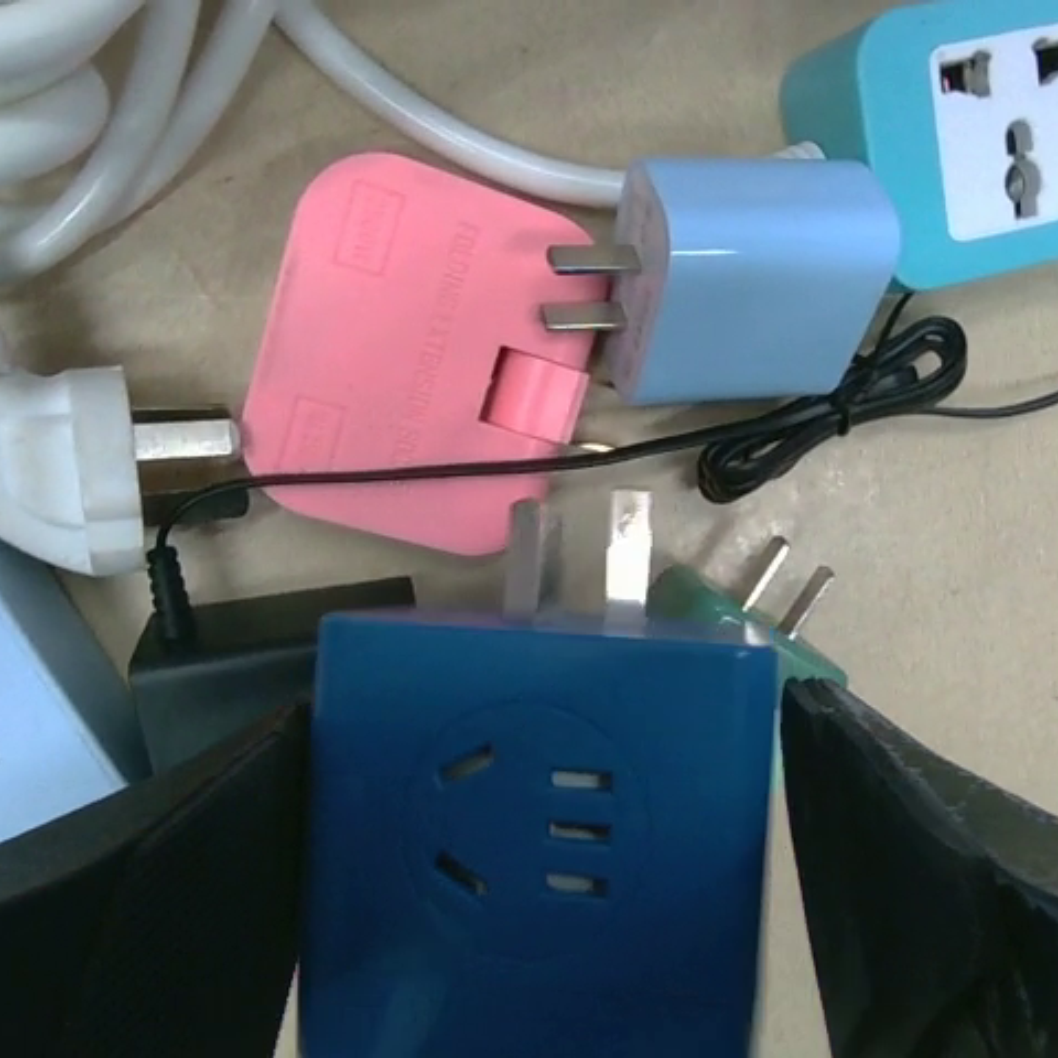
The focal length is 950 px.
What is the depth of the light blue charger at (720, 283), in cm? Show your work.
Actual span ~ 4.2 cm
Edges: (717, 160), (724, 400)
Span in pixels = sqrt((724 - 717)**2 + (400 - 160)**2) = 240 px
Depth = focal length * actual span / span in pixels = 950 * 4.2 / 240 = 16.6 cm
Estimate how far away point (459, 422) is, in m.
0.172
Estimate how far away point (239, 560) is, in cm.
18.2
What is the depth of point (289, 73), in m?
0.165
